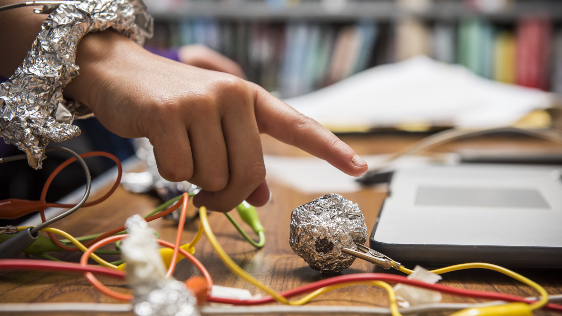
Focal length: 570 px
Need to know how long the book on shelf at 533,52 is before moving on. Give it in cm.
22.0 cm.
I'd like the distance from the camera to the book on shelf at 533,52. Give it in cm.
178.3 cm.
